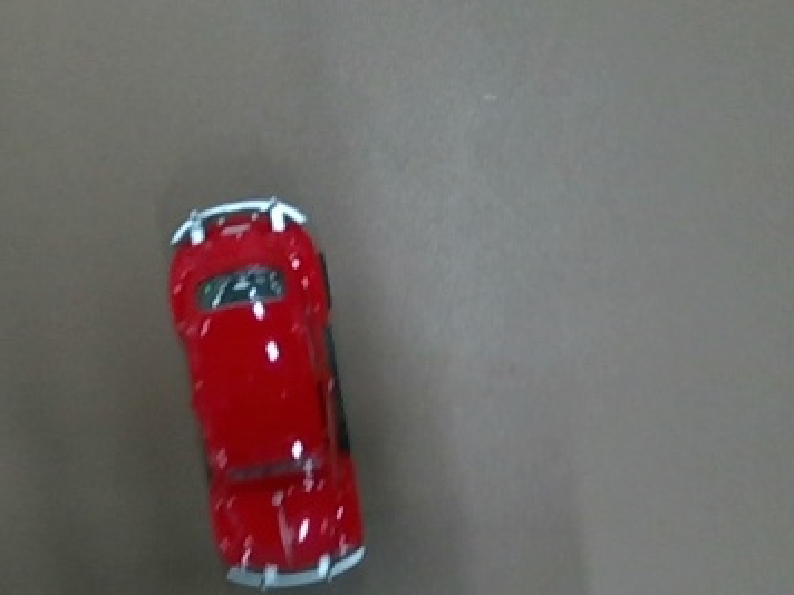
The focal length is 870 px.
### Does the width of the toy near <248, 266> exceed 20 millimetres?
yes

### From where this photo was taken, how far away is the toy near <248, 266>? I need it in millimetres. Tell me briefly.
The distance from the camera to the toy near <248, 266> is 238 millimetres.

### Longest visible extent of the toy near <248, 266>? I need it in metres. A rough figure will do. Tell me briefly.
Along its longest axis, the toy near <248, 266> measures 0.11 metres.

